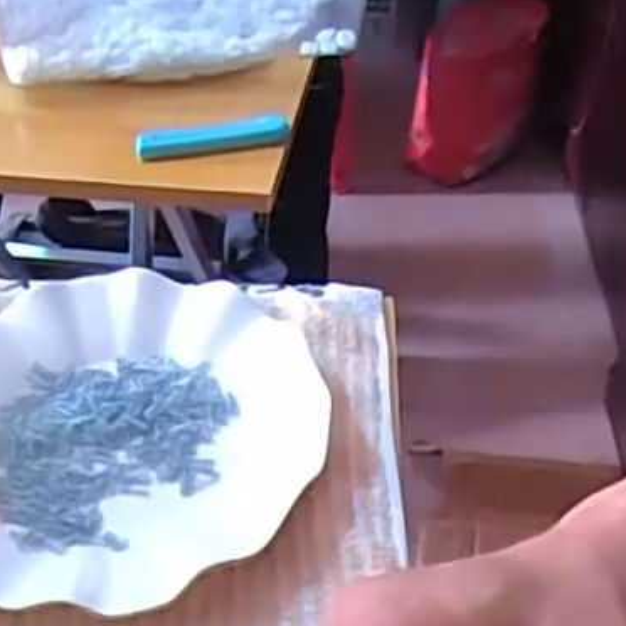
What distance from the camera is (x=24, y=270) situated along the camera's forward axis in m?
1.25

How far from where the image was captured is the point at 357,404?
18.13 inches

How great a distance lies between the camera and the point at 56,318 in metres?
0.48

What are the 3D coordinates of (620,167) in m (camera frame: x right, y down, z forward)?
(0.418, -0.199, 1.365)

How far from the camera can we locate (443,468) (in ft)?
3.50

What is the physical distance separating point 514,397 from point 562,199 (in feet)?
1.40

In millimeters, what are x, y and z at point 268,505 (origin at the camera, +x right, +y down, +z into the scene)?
(-18, 76, 403)

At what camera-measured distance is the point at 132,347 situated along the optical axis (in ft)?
1.57

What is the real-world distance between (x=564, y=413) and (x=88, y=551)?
32.96 inches

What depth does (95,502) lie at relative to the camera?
0.41 metres

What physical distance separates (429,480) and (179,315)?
61.8 cm

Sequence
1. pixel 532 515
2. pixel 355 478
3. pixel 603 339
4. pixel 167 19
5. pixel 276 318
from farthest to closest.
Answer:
pixel 603 339 → pixel 532 515 → pixel 167 19 → pixel 276 318 → pixel 355 478

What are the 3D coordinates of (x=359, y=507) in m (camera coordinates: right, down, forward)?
(0.019, 0.079, 0.413)

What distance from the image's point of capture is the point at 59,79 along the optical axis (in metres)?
0.68

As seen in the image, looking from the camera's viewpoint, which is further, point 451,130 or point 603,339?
point 451,130

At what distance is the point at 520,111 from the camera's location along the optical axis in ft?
5.02

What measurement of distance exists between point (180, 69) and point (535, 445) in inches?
24.23

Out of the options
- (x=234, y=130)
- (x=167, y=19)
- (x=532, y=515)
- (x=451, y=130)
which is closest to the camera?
(x=234, y=130)

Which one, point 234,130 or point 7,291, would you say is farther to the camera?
point 234,130

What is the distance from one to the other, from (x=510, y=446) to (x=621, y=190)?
18.68 inches

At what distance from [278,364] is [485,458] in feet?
2.20

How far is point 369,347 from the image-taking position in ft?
1.61

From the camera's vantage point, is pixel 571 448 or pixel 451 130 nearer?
pixel 571 448
